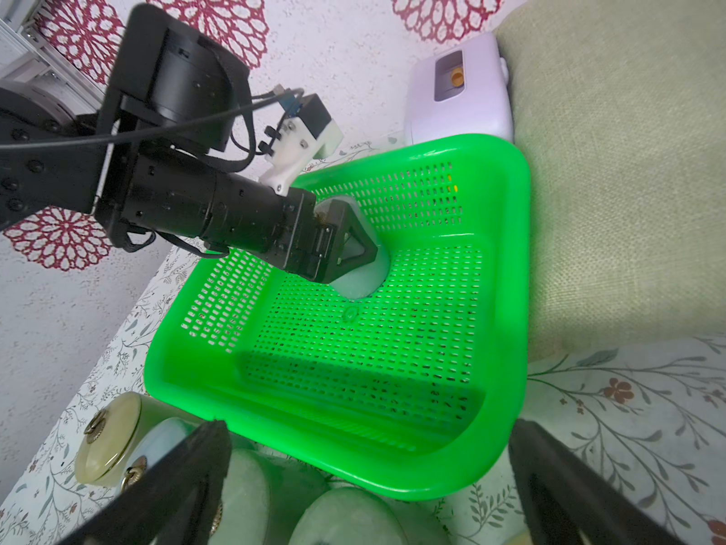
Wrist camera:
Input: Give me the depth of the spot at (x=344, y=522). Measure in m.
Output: 0.168 m
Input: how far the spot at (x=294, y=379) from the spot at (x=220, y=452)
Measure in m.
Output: 0.268 m
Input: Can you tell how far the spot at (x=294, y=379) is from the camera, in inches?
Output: 13.9 in
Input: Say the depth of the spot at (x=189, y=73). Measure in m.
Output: 0.186 m
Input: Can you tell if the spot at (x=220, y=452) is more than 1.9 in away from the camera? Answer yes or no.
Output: yes
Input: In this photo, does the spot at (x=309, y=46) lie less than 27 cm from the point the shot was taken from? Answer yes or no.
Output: no
